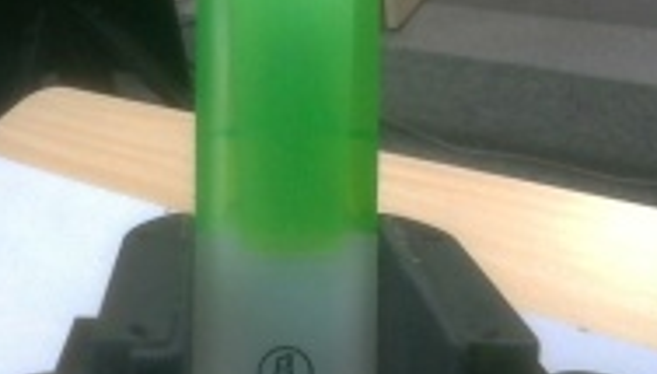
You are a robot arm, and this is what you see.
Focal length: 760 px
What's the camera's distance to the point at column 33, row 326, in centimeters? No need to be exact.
33 cm

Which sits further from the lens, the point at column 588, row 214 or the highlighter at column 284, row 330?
the point at column 588, row 214

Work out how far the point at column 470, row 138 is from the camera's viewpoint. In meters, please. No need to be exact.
1.62 m

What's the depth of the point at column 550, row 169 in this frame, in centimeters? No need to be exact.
151 cm

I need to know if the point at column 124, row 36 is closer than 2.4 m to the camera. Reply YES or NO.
YES

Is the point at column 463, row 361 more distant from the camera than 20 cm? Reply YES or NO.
NO

